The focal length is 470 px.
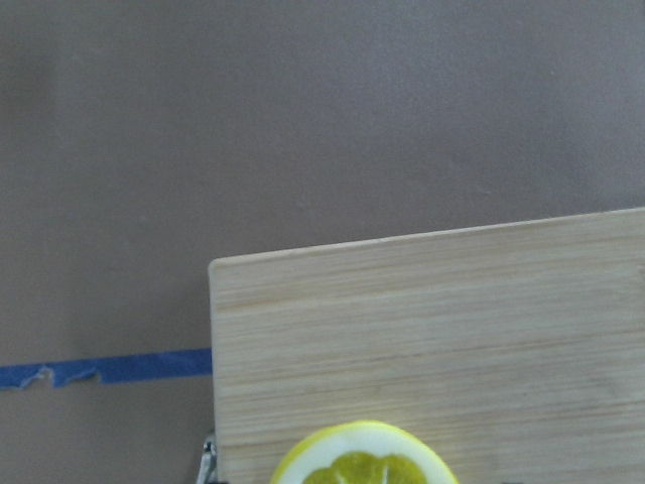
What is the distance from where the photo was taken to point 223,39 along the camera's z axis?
21.3 centimetres

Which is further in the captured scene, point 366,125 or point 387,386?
point 366,125

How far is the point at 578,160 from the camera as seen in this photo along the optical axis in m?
0.19

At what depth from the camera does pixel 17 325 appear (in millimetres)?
190

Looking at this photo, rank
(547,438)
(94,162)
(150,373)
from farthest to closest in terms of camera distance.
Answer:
(94,162) > (150,373) > (547,438)

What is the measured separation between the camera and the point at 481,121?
0.20 metres

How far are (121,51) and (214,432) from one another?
17.2 cm

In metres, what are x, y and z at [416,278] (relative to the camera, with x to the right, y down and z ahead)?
(0.033, 0.014, 0.167)

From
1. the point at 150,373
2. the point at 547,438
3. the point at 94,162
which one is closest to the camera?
the point at 547,438

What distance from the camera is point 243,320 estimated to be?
0.17 metres

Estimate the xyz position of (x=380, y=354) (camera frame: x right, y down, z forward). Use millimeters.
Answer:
(20, 40, 162)

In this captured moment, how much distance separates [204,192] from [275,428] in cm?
9.9

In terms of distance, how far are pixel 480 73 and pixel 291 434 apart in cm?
16.5

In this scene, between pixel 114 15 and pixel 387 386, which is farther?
pixel 114 15

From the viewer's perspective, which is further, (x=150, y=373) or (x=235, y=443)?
(x=150, y=373)

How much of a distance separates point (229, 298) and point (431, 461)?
86 millimetres

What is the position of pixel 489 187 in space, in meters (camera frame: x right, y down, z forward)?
(0.068, -0.022, 0.191)

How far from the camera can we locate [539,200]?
0.19 metres

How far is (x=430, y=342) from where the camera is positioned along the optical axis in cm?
16.2

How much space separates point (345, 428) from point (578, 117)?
6.19 inches

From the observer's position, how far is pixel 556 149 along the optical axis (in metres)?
0.19

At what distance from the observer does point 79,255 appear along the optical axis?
19.5cm

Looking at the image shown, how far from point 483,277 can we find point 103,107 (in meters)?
0.18
